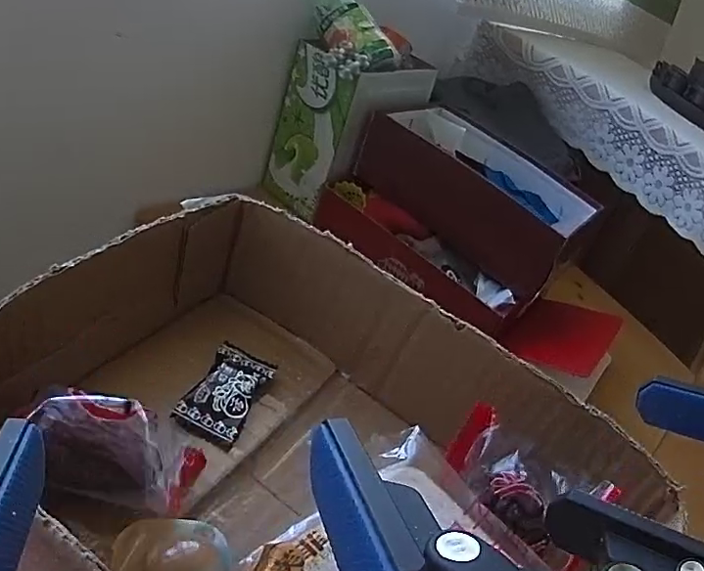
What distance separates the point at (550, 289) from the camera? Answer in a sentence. The distance between the lens and the point at (550, 289) is 38.1 inches.
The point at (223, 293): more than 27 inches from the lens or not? no
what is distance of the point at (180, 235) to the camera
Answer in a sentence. The range from the camera to the point at (180, 235) is 10.3 inches.
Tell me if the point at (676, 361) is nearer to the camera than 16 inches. no
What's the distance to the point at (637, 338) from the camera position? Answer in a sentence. In camera coordinates, the point at (637, 338) has a depth of 37.8 inches.
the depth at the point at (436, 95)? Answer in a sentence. The estimated depth of the point at (436, 95) from the camera is 37.1 inches.
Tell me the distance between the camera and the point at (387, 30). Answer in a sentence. The depth of the point at (387, 30) is 33.3 inches.
